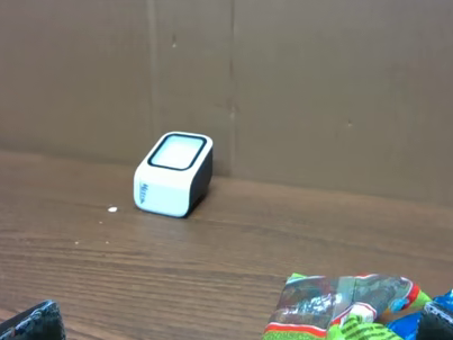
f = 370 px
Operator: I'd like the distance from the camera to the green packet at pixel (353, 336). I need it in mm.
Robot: 245 mm
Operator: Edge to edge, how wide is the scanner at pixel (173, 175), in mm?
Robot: 110 mm
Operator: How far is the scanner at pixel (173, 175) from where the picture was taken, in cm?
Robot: 50.6 cm
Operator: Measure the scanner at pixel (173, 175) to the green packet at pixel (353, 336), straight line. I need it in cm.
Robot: 33.1 cm
